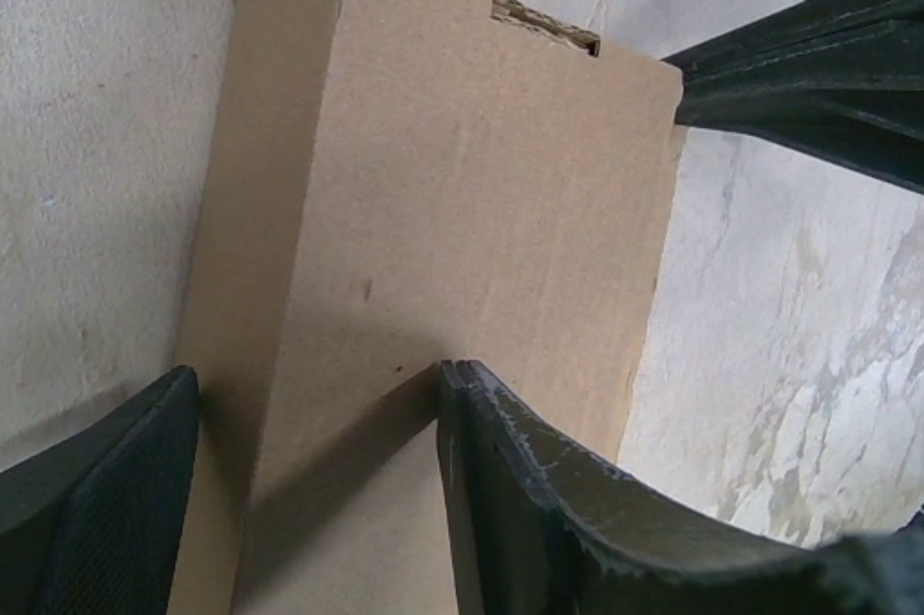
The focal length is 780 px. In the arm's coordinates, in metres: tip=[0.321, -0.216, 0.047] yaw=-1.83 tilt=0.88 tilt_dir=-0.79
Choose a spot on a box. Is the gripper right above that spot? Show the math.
Box: at (442, 203)
Where the gripper would land: (328, 373)
Gap right in the image ≈ 0.015 m
Gap up in the image ≈ 0.032 m
Image right, in the arm's axes = (cos(yaw), sin(yaw)) = (cos(-1.83), sin(-1.83)) = (-0.256, -0.967)
Image up, in the arm's axes = (-sin(yaw), cos(yaw)) = (0.967, -0.256)
Move = gap right · image right + gap up · image up = 0.015 · (-0.256, -0.967) + 0.032 · (0.967, -0.256) = (0.027, -0.023) m
New position = tip + move = (0.321, -0.216) + (0.027, -0.023) = (0.348, -0.239) m
Length of the move = √(0.027² + (-0.023)²) = 0.035 m
Lined up (within 0.02 m)? 0.035 ≥ 0.02, so no
